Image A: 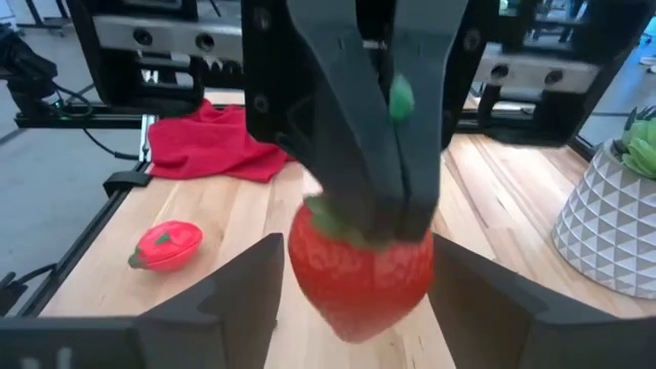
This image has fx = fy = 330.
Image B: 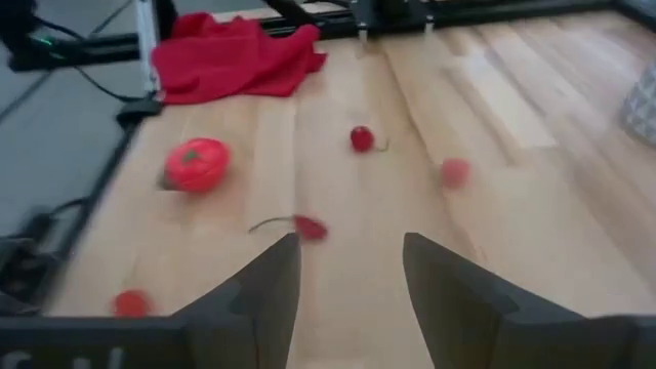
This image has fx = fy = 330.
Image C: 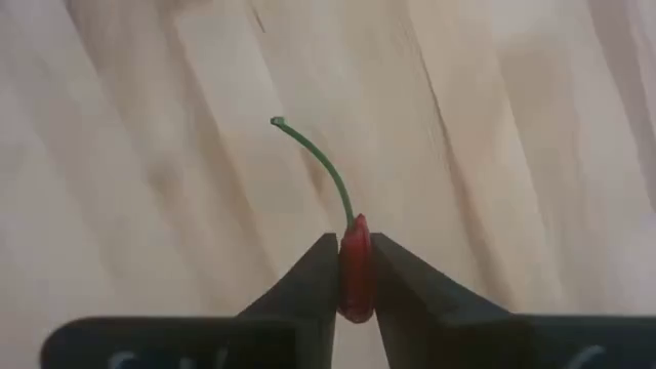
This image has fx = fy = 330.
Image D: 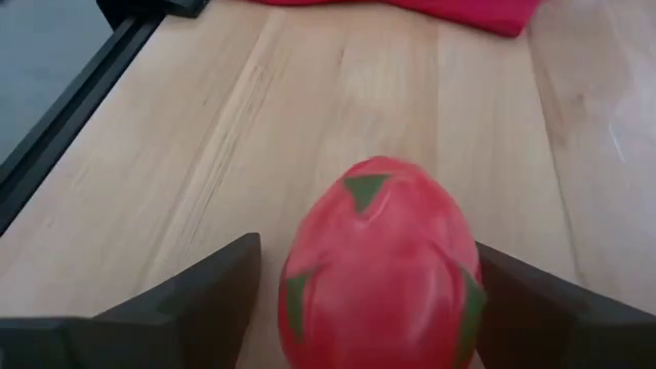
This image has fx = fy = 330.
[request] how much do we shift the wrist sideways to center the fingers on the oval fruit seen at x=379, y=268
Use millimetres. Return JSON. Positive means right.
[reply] {"right_mm": 1}
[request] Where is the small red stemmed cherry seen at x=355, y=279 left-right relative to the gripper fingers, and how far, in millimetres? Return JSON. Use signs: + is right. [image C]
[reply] {"right_mm": -2}
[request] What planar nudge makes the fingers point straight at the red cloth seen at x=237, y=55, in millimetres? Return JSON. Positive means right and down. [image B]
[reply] {"right_mm": -132, "down_mm": -63}
